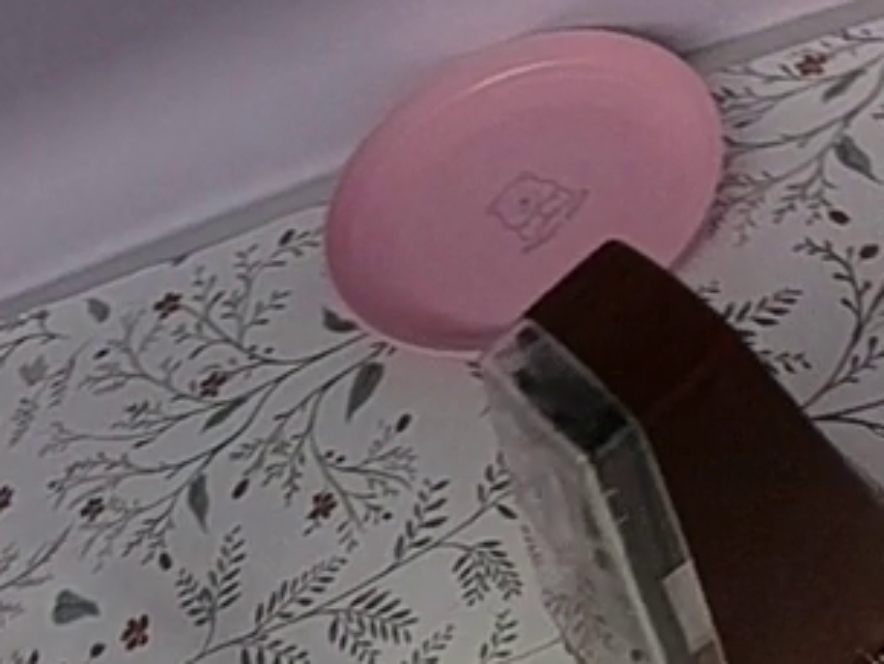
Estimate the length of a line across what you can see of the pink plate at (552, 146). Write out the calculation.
True size ≈ 19.9 cm
Edges: (329, 266), (711, 98)
Size in the image = sqrt((711 - 329)^2 + (266 - 98)^2) = 417 px
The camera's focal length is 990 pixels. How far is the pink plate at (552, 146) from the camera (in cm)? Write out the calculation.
Depth = focal length * true size / size in the image = 990 * 19.9 / 417 = 47.2 cm
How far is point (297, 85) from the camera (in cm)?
52.9
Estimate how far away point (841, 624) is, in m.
0.23
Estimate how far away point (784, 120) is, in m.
0.46
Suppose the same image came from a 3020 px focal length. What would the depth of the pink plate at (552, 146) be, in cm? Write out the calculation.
Depth = focal length * true size / size in the image = 3020 * 19.9 / 417 = 144.1 cm
